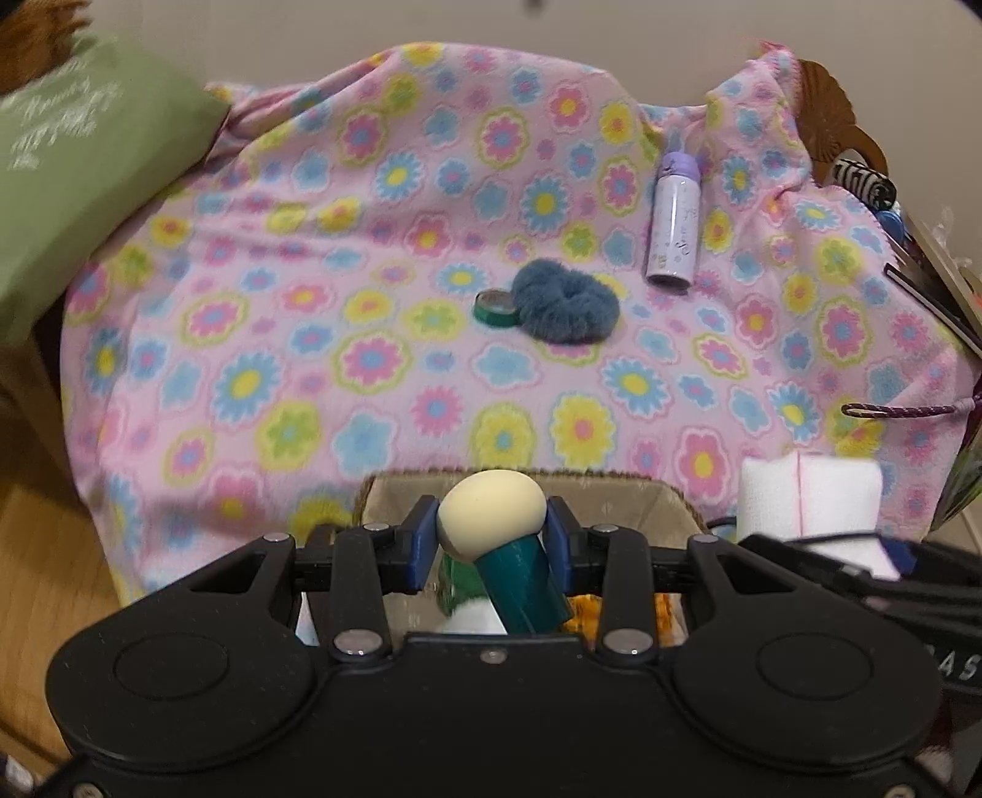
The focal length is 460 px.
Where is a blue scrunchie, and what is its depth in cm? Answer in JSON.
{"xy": [564, 306], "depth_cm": 43.0}
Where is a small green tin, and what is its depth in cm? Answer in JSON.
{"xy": [496, 306], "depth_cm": 45.4}
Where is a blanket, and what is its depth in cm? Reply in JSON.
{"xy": [307, 344], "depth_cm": 37.9}
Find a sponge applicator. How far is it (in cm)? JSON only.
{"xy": [494, 512], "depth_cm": 13.1}
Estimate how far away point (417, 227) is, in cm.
53.2
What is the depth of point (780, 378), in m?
0.444
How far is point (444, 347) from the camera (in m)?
0.411
